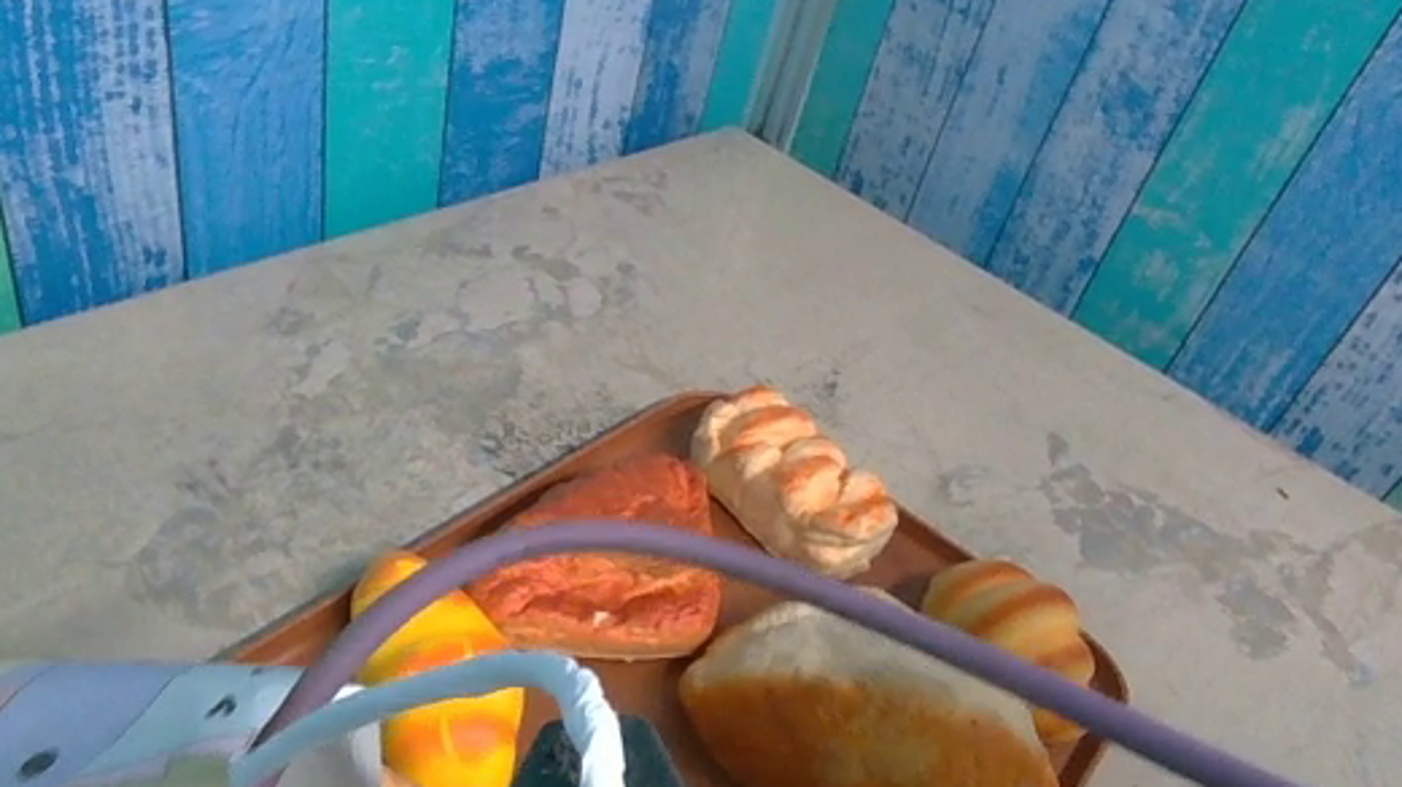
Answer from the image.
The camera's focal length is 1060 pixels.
At its longest, the pastry seen at [818, 513] measures roughly 4.3 in.
In camera coordinates, the pale loaf seen at [842, 729] has a depth of 15.3 in.
The pastry seen at [818, 513] measures 2.4 in across.
The distance from the pale loaf seen at [842, 729] to the pastry seen at [818, 513] is 5.0 in.
